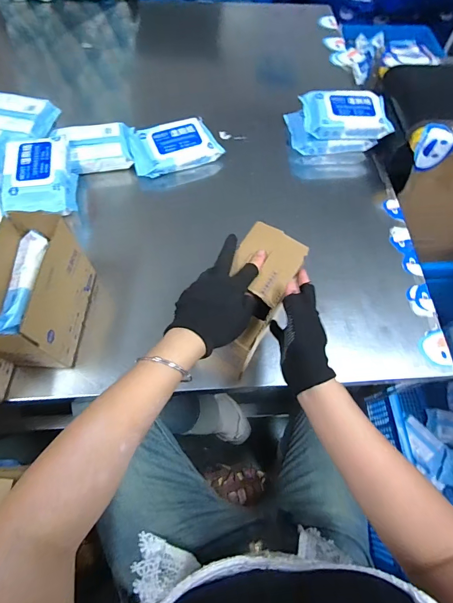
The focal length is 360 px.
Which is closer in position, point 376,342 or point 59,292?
point 59,292

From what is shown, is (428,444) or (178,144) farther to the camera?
(428,444)

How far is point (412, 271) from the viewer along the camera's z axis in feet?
2.189

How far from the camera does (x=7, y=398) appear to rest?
545mm

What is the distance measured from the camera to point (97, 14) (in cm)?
103.6

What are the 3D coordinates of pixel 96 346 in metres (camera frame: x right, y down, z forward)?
(-0.232, 0.081, 0.637)

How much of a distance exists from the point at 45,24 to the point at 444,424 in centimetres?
186.0

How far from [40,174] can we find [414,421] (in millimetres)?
1384

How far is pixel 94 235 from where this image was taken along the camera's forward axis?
28.49 inches

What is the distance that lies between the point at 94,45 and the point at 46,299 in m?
1.026

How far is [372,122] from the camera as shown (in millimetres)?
738

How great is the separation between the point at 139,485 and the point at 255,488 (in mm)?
230

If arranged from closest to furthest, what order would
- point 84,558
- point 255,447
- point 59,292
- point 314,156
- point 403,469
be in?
point 403,469
point 59,292
point 84,558
point 314,156
point 255,447

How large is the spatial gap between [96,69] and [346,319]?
1.125m

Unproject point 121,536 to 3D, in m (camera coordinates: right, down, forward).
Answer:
(-0.153, 0.344, 0.521)

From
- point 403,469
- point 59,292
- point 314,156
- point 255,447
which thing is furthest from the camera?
point 255,447

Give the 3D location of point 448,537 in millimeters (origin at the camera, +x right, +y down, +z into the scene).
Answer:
(218, 232, 351)

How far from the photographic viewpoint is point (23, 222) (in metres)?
0.519

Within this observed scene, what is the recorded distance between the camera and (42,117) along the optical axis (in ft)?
2.457

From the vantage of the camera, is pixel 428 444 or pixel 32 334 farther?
pixel 428 444

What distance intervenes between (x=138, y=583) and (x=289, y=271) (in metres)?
0.479

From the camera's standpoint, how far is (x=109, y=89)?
1.228m

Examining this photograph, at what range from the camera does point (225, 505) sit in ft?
1.891
